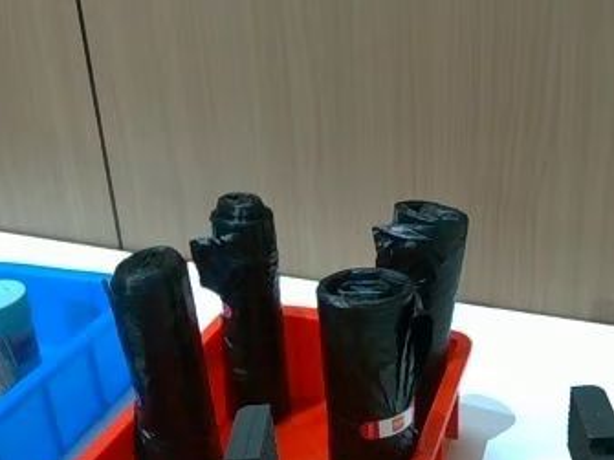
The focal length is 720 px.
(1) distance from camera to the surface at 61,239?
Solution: around 832 mm
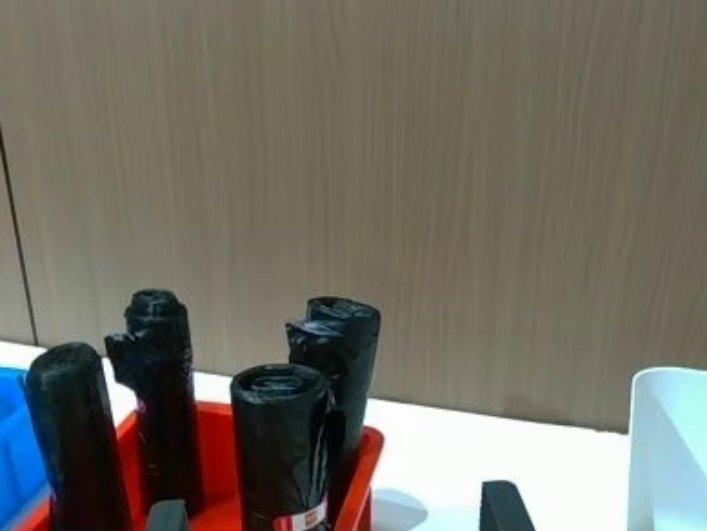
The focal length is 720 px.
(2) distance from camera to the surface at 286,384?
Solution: around 348 mm
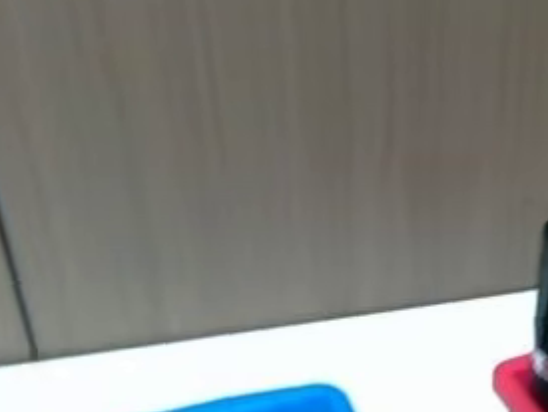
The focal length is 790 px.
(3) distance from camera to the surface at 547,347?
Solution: around 327 mm
